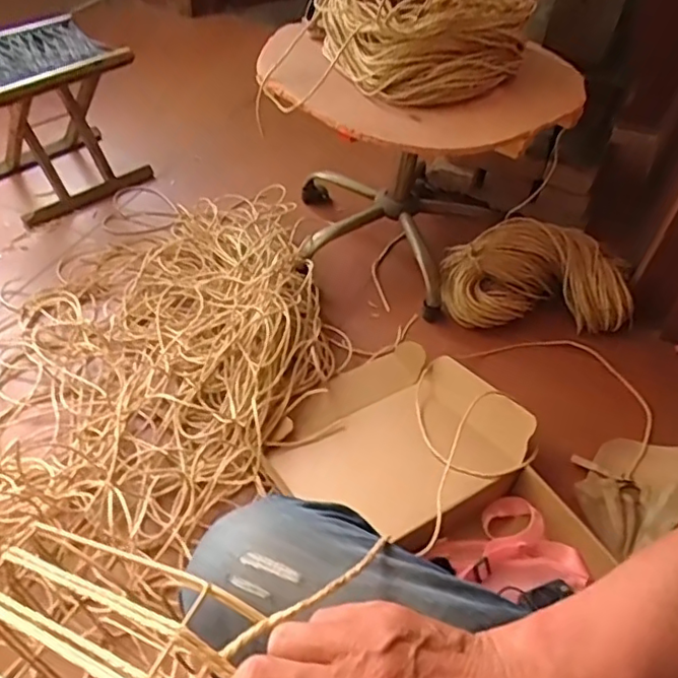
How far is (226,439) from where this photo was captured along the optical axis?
966mm

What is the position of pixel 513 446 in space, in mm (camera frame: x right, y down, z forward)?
(262, 161, 934)

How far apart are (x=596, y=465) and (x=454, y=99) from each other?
62.4 centimetres

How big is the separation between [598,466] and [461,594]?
689 millimetres

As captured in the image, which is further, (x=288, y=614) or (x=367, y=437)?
(x=367, y=437)

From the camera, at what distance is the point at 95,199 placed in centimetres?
136.5

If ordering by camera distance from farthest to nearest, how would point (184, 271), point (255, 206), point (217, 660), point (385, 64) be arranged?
point (255, 206) > point (184, 271) > point (385, 64) > point (217, 660)

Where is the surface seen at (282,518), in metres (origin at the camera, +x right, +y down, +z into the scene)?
(-0.038, 0.122, 0.422)

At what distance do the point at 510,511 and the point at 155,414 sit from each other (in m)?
0.583

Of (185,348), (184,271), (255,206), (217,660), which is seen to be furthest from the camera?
(255,206)

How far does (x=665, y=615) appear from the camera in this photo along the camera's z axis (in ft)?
1.034

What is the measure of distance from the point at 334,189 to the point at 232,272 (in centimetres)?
34.8

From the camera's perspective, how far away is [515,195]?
4.723 feet

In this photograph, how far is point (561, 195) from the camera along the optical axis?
1.346 m

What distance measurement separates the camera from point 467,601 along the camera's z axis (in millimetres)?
409

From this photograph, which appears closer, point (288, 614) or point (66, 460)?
point (288, 614)

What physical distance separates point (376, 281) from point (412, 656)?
100.8cm

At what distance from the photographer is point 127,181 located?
54.63 inches

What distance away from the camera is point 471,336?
3.840 ft

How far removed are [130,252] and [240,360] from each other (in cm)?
40.3

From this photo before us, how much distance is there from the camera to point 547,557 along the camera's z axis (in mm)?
880

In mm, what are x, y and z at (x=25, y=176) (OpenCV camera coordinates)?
(-710, -370, 1410)

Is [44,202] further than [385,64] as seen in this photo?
Yes
